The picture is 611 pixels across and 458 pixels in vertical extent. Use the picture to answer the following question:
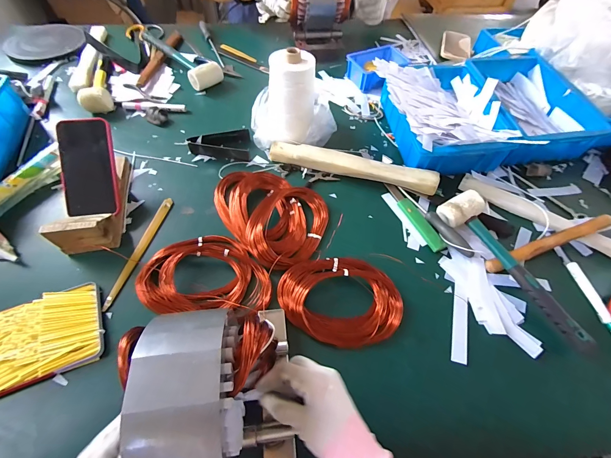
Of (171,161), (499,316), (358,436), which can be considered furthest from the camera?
(171,161)

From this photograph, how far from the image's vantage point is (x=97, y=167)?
1.673 ft

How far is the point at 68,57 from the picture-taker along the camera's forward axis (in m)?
0.774

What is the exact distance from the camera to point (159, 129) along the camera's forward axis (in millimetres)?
663

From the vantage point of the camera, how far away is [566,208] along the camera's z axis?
0.573 metres

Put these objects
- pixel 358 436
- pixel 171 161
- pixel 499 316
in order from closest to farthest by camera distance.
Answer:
pixel 358 436
pixel 499 316
pixel 171 161

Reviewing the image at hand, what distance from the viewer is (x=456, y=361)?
1.400 ft

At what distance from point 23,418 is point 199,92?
0.681 meters

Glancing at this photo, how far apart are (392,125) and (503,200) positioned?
279 mm

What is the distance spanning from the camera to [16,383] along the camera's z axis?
367mm

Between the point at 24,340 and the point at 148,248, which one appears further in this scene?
the point at 148,248

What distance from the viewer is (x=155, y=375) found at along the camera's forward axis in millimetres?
235

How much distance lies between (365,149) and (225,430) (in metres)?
0.574

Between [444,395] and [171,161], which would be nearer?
[444,395]

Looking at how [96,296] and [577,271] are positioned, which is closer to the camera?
[96,296]

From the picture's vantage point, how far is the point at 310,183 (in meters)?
0.592

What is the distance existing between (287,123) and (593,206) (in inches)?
25.09

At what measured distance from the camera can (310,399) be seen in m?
0.298

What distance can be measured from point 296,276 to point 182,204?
26.6 cm

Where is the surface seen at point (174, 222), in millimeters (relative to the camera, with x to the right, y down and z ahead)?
(-237, -11, 531)

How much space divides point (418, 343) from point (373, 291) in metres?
0.098

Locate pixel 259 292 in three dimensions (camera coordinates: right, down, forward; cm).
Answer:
(-7.2, 9.8, 45.8)

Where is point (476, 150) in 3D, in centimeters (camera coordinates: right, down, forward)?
(31.9, -14.7, 55.0)
